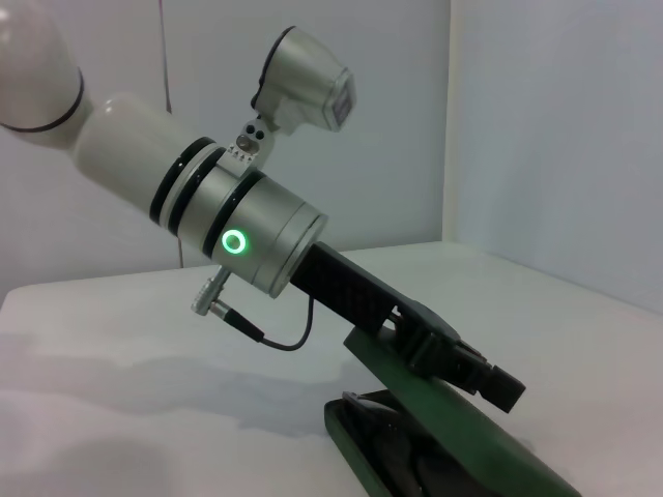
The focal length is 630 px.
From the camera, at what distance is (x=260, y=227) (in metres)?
0.323

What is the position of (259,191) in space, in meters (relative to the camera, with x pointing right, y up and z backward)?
(-0.042, 0.031, -0.331)

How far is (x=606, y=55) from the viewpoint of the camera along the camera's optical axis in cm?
63.2

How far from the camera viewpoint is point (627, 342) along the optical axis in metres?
0.568

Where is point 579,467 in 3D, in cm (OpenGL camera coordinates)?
(14.4, -13.0, -37.8)

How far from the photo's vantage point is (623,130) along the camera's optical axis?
0.625 m

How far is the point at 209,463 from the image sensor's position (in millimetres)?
379

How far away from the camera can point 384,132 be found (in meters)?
0.868

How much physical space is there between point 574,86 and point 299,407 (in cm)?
46.2

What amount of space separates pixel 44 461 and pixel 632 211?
55.4cm

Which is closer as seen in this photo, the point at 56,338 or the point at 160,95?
the point at 56,338

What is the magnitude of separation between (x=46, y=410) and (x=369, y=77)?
1.892ft

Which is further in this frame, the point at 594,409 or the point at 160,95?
the point at 160,95

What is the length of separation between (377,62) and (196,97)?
0.806ft

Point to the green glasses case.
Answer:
(457, 434)

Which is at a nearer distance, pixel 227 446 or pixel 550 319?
pixel 227 446

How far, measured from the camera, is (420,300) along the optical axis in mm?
675

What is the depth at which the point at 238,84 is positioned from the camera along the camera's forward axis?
0.766m
